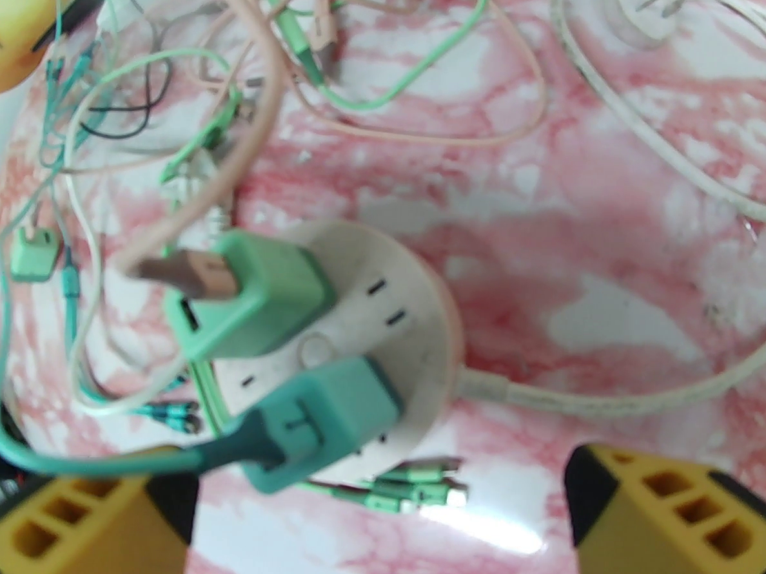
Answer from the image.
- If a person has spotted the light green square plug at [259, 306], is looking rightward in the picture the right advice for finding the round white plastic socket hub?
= yes
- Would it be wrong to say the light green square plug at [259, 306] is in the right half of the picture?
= yes
